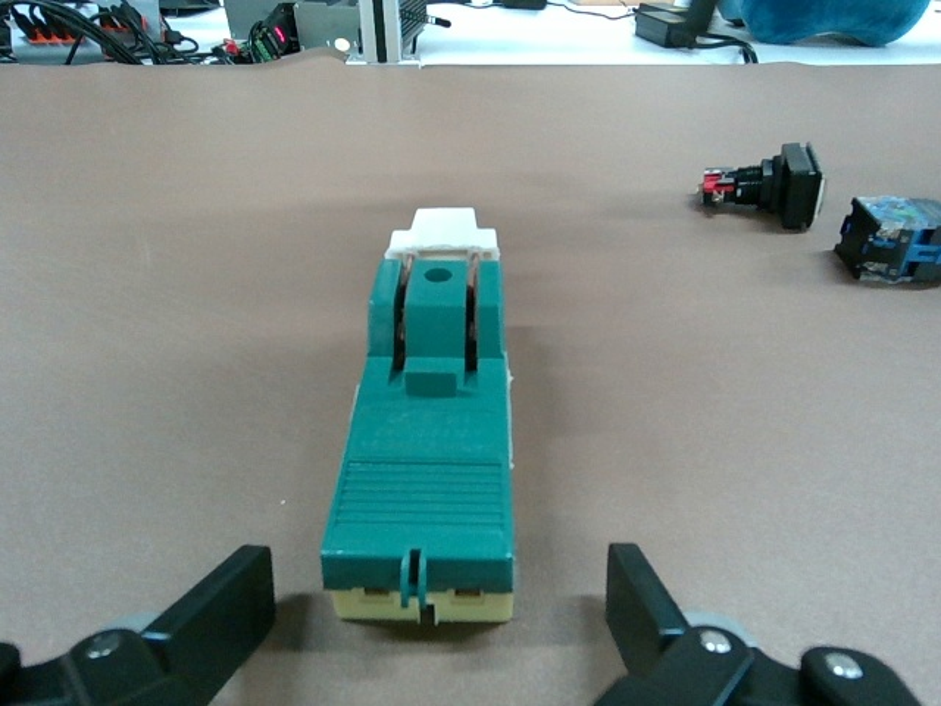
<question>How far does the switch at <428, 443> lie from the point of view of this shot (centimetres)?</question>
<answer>Depth: 14.6 centimetres.</answer>
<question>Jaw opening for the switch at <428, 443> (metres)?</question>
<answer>Just about 0.043 metres.</answer>
